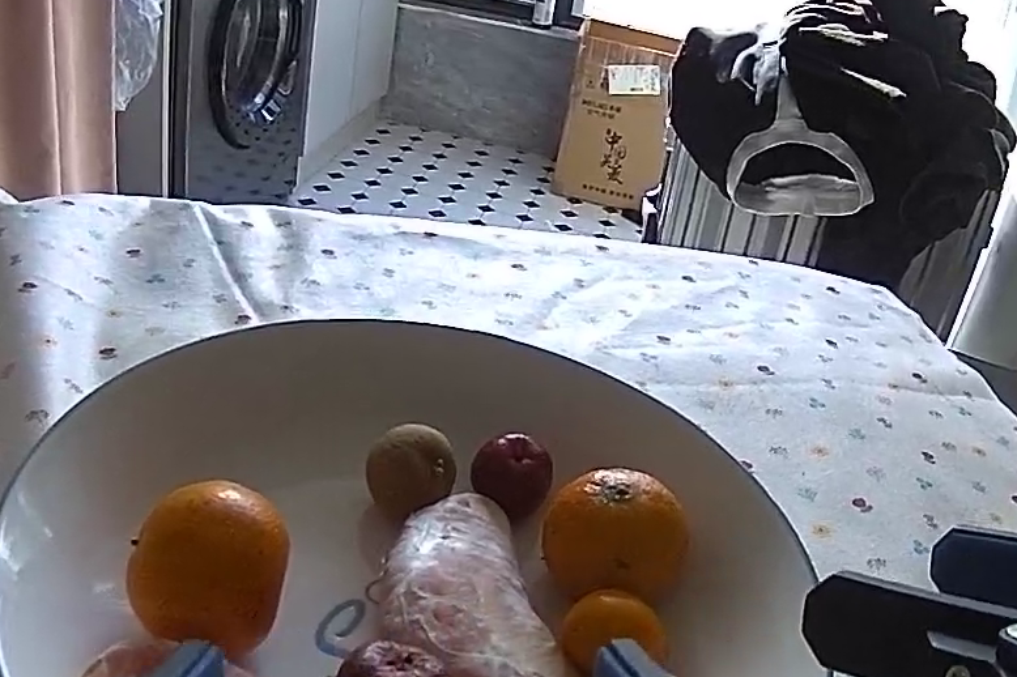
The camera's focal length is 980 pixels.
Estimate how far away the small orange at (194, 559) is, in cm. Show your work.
True span ≈ 3.6 cm
Edge pixels: (135, 543), (283, 584)
Span in pixels = √((283 − 135)² + (584 − 543)²) = 154 px
Depth = focal length × true span / span in pixels = 980 × 3.6 / 154 = 22.9 cm
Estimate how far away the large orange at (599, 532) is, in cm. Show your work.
True span ≈ 4.0 cm
Edge pixels: (541, 531), (688, 536)
Span in pixels = √((688 − 541)² + (536 − 531)²) = 147 px
Depth = focal length × true span / span in pixels = 980 × 4.0 / 147 = 26.7 cm
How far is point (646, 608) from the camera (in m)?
0.24
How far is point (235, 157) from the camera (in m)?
1.85
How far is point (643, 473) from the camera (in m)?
0.29
